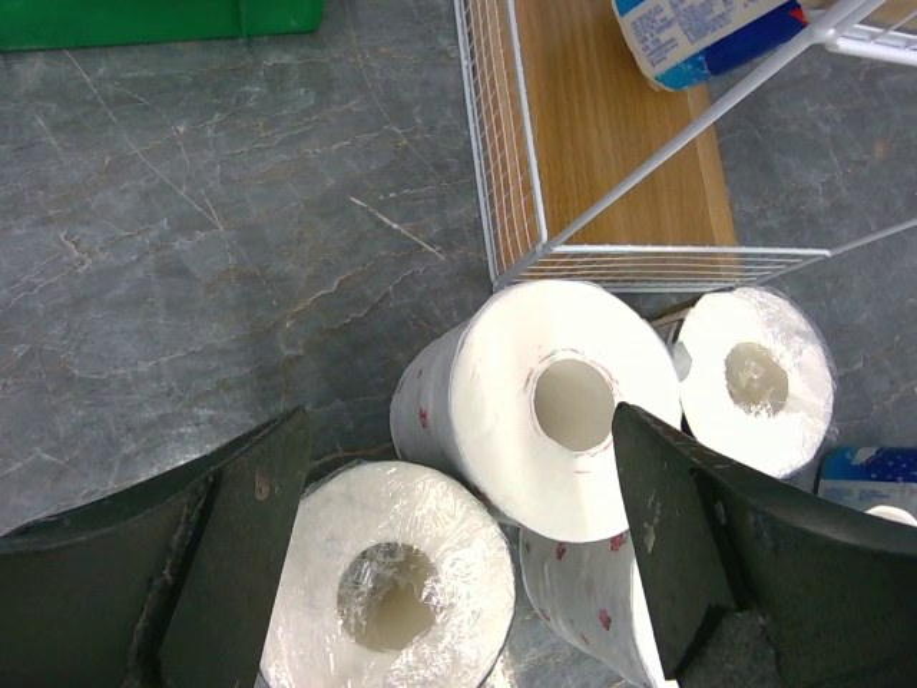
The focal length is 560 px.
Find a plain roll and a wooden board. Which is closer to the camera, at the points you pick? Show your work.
Plain roll: pixel (505, 404), depth ≈ 22.3 cm
Wooden board: pixel (599, 121), depth ≈ 39.3 cm
Comparison: 22.3 < 39.3
Closer to the camera: plain roll
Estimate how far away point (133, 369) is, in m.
0.287
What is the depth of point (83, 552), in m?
0.064
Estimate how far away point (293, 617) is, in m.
0.195
